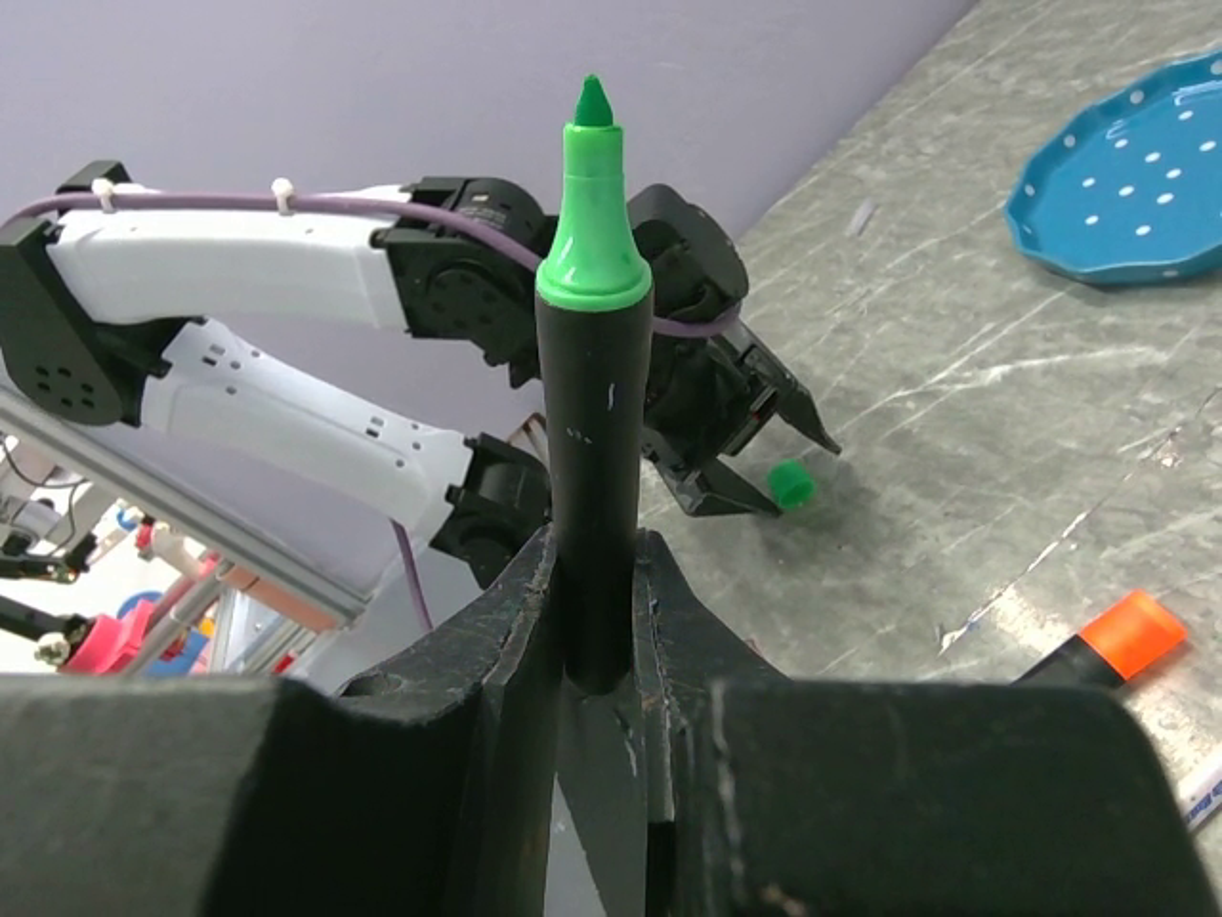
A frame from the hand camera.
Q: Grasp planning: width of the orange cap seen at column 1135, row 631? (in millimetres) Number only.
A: 33
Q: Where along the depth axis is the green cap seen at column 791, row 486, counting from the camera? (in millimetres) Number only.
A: 508
